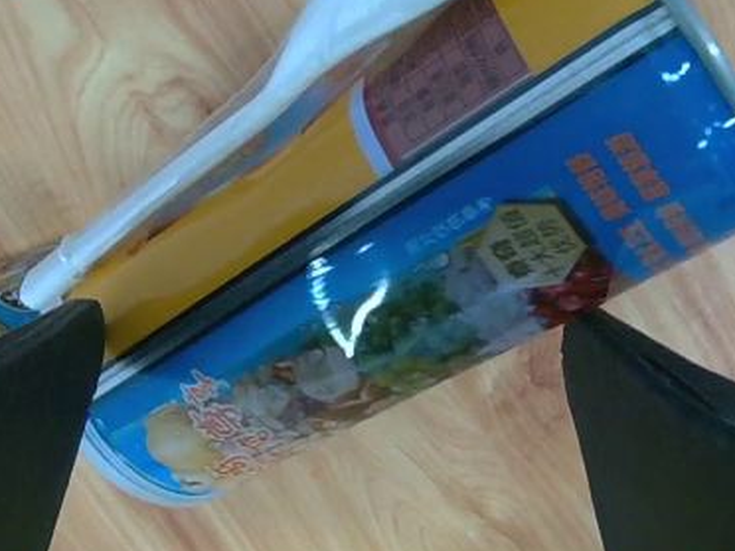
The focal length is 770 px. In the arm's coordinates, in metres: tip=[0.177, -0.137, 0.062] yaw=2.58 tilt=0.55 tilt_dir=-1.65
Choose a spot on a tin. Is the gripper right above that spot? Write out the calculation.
Tin: at (599, 160)
Spot straight below the gripper: (330, 325)
Offset right in the image ≈ 0.045 m
Offset up in the image ≈ 0.041 m
Image right, in the arm's axes = (cos(yaw), sin(yaw)) = (cos(2.58), sin(2.58)) = (-0.846, 0.533)
Image up, in the arm's axes = (-sin(yaw), cos(yaw)) = (-0.533, -0.846)
Move = offset right × image right + offset up × image up = 0.045 × (-0.846, 0.533) + 0.041 × (-0.533, -0.846) = (-0.060, -0.011) m
Goal = tip + move = (0.177, -0.137) + (-0.060, -0.011) = (0.117, -0.148) m
Distance to move = √((-0.060)² + (-0.011)²) = 0.061 m
Lined up (within 0.02 m)? 0.061 ≥ 0.02, so no
